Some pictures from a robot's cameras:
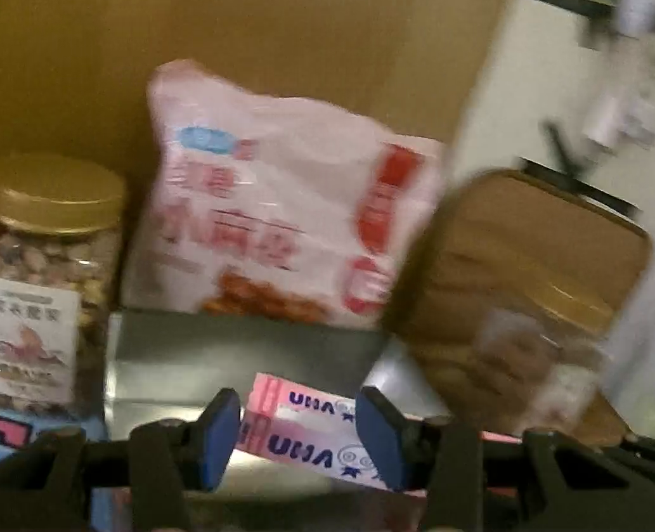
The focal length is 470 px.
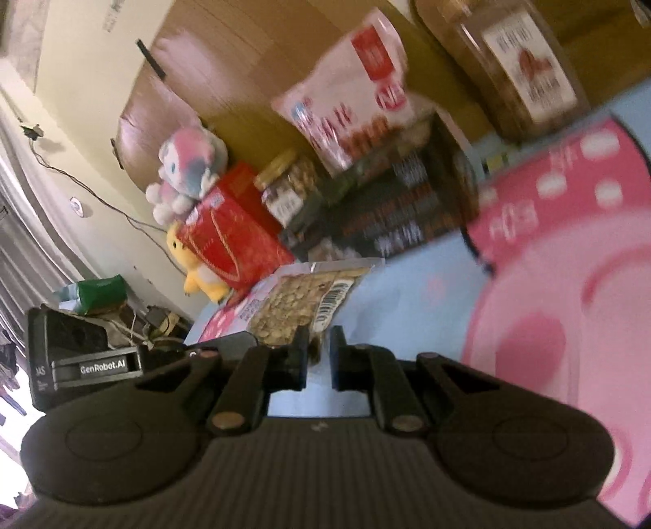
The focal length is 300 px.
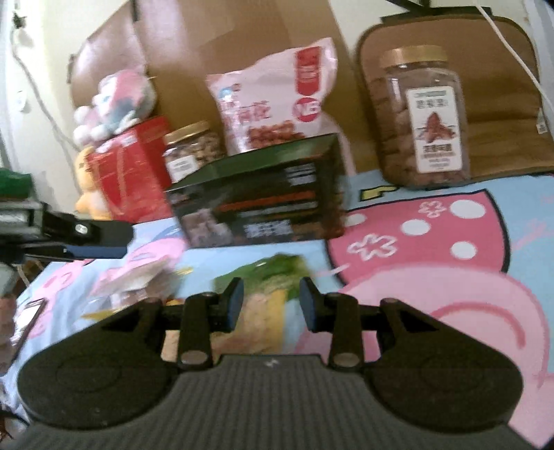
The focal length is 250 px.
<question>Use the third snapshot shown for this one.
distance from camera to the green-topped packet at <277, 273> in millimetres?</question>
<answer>Approximately 200 mm</answer>
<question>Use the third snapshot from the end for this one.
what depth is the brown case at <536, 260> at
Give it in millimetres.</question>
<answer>Approximately 449 mm</answer>
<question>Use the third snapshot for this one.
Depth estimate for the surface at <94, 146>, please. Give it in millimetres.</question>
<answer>Approximately 464 mm</answer>
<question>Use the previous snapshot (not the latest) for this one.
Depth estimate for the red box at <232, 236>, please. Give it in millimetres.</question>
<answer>Approximately 529 mm</answer>
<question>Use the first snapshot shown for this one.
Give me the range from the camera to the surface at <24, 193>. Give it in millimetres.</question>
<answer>Approximately 205 mm</answer>
